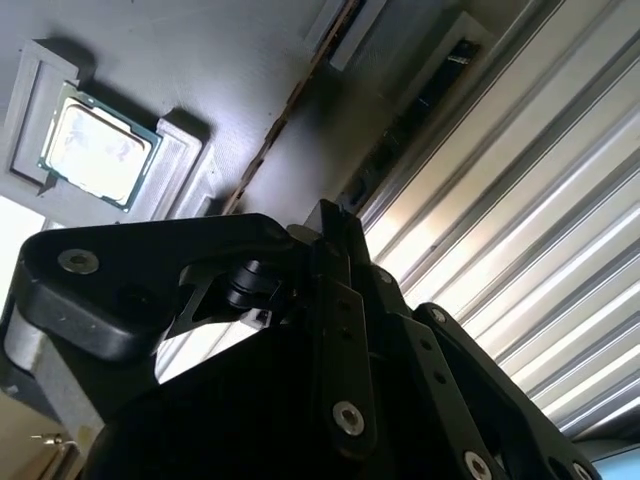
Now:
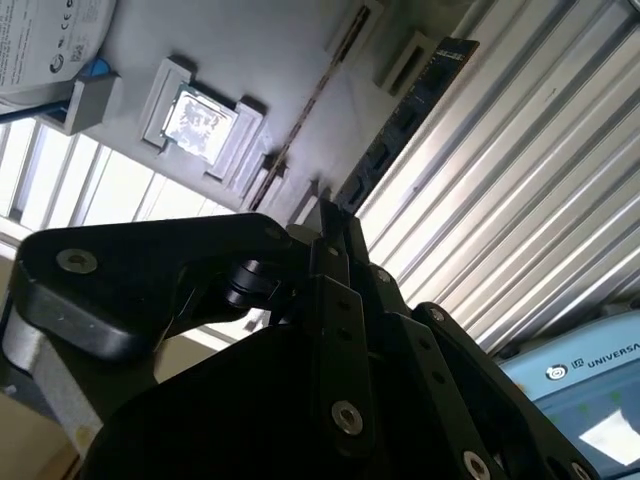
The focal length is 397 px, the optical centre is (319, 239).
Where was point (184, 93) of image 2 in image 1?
[70, 101]
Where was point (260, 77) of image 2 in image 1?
[199, 79]
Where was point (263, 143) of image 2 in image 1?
[207, 181]
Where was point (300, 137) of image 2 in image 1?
[261, 177]
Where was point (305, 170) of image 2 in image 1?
hidden
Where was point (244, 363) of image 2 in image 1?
on the gripper
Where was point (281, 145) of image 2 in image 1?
[234, 186]
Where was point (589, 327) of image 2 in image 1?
out of view
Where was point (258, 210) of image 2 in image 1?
hidden
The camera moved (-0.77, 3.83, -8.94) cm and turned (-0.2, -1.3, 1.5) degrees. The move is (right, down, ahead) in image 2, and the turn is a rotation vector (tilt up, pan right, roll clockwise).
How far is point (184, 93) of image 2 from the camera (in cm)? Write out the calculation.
Match in image 1: (70, 101)
Lens distortion: small
Corrected for the turn = (70, 101) rotated by (0.2, 1.3, -1.5) degrees = (79, 108)
Shift in x = 79 - 184 = -105 px
Pixels from centre = 79 - 319 = -240 px
Depth = (focal length * move right - pixels from centre * move ahead) / shift = (397 * (-0.77) - (-240) * (-8.94)) / (-105) = (-305.69 - 2145.6) / (-105) = -2451.29 / (-105) = 23.3 cm
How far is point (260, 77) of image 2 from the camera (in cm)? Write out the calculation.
Match in image 1: (199, 79)
Lens distortion: small
Corrected for the turn = (199, 79) rotated by (0.2, 1.3, -1.5) degrees = (204, 82)
Shift in x = 204 - 260 = -56 px
Pixels from centre = 204 - 319 = -115 px
Depth = (focal length * move right - pixels from centre * move ahead) / shift = (397 * (-0.77) - (-115) * (-8.94)) / (-56) = (-305.69 - 1028.1) / (-56) = -1333.79 / (-56) = 23.8 cm
